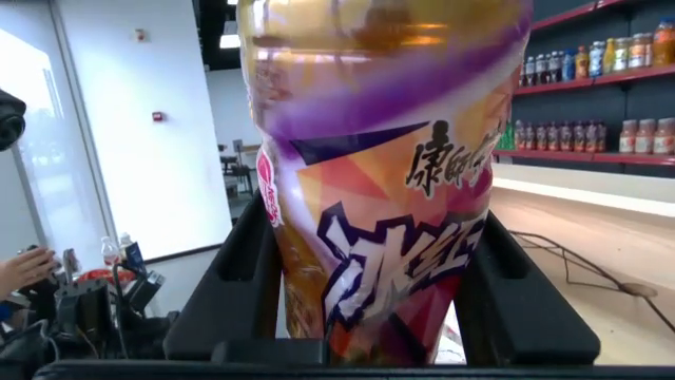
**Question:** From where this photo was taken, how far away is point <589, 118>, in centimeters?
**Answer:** roughly 199.9 centimeters

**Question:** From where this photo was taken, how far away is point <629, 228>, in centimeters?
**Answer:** roughly 59.3 centimeters

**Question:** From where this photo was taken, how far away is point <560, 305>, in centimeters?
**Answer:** roughly 7.2 centimeters

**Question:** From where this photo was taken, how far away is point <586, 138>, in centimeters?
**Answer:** roughly 182.7 centimeters

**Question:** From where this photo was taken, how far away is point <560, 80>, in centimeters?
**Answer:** roughly 204.3 centimeters

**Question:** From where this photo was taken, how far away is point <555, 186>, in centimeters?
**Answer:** roughly 58.5 centimeters

